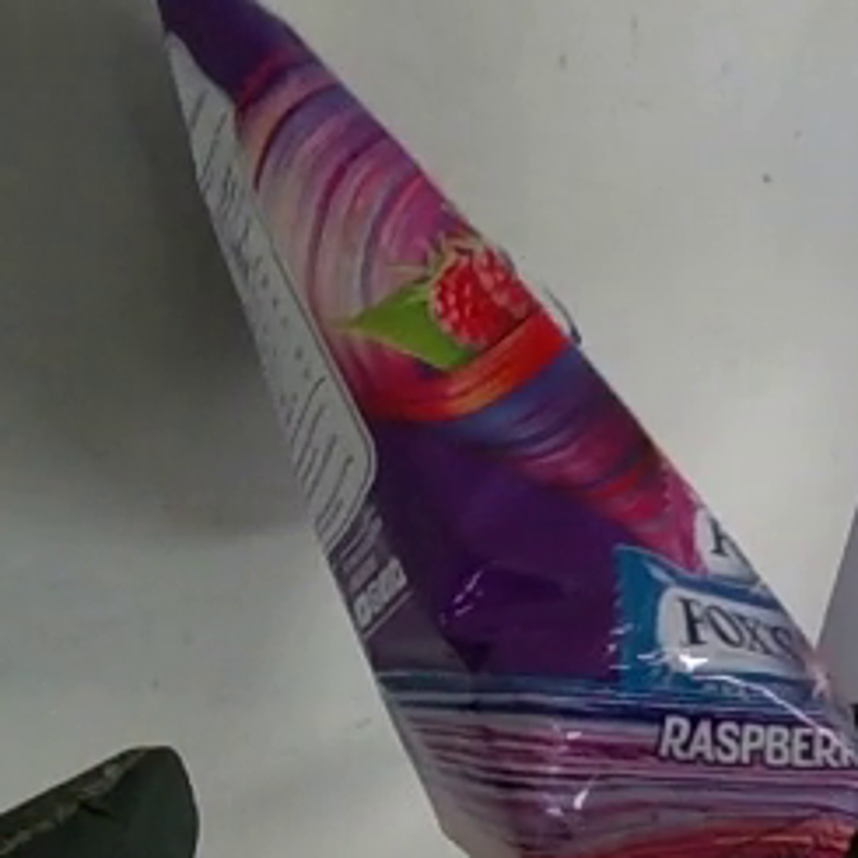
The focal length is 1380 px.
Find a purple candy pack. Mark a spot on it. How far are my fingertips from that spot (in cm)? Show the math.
Where the fingertips would meet: at (561, 784), depth ≈ 14.9 cm
Purple candy pack: at (625, 730), depth ≈ 15.8 cm
Forward = object depth − fingertip depth = 15.8 − 14.9 = 0.9 cm
Right of the fingertips ≈ 0.7 cm
Down from the fingertips ≈ -0.5 cm
Total distance = √(forward² + right² + down²) = √(0.9² + 0.7² + (-0.5)²) = 1.2 cm
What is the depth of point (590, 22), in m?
0.309
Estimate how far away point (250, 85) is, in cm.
17.1
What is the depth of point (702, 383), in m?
0.430
